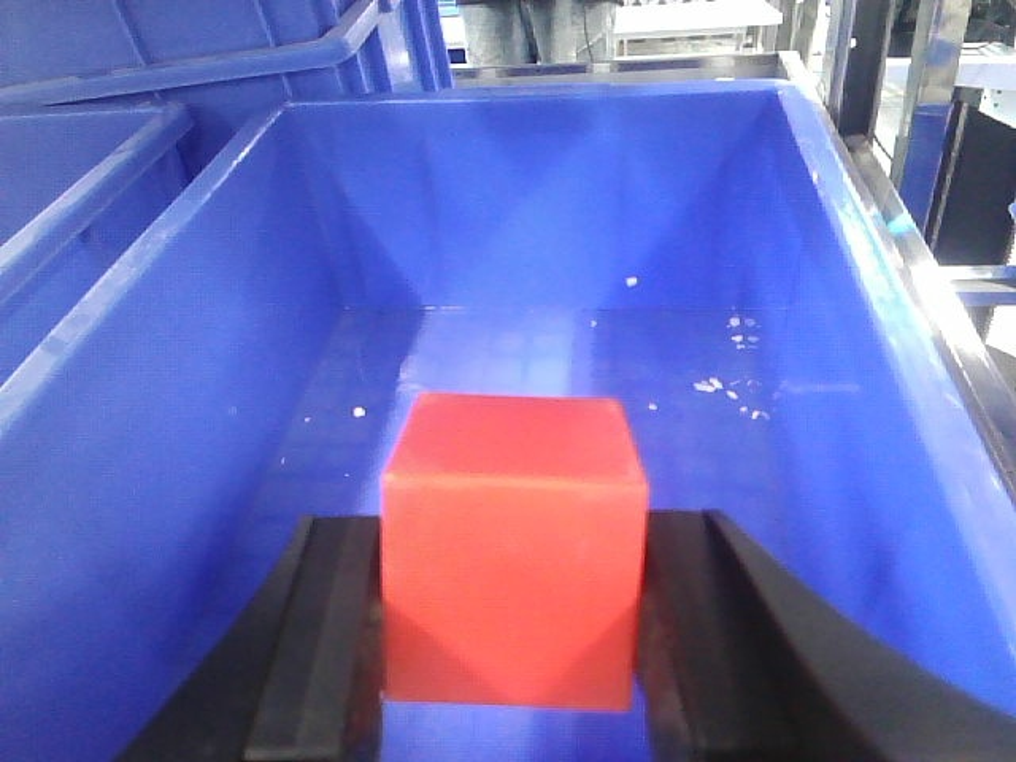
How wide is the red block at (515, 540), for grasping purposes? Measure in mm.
35 mm
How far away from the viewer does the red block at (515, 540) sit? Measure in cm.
10.5 cm
